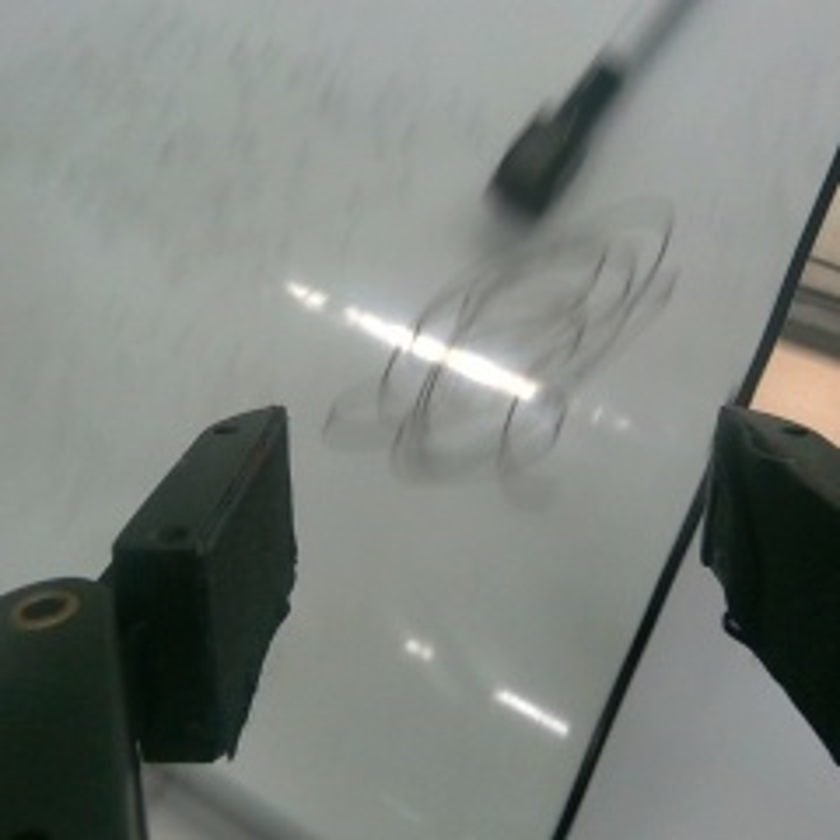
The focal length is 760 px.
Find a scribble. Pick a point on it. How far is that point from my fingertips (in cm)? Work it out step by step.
Where the fingertips would meet: pixel (492, 463), depth ≈ 11.2 cm
Scribble: pixel (523, 323), depth ≈ 20.1 cm
Ahead = object depth - fingertip depth = 20.1 - 11.2 = 8.9 cm
Right of the fingertips ≈ 1.5 cm
Down from the fingertips ≈ -3.2 cm
Straight-line distance = √(ahead² + right² + down²) = √(8.9² + 1.5² + (-3.2)²) = 9.6 cm
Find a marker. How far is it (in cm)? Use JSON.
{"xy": [544, 155], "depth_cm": 20.2}
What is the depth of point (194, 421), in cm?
22.4
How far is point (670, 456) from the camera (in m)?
0.185
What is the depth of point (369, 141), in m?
0.223
